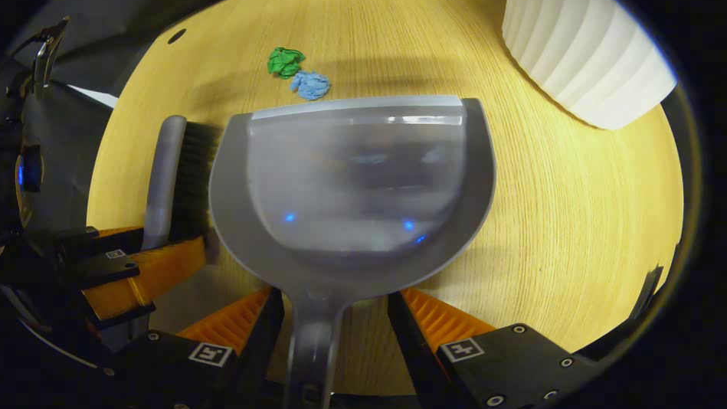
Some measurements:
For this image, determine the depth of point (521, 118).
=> 17.8 cm.
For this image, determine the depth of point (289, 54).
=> 19.7 cm.
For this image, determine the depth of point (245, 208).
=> 16.4 cm.
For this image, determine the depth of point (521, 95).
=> 18.0 cm.
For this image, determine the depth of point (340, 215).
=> 16.5 cm.
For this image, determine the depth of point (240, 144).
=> 17.4 cm.
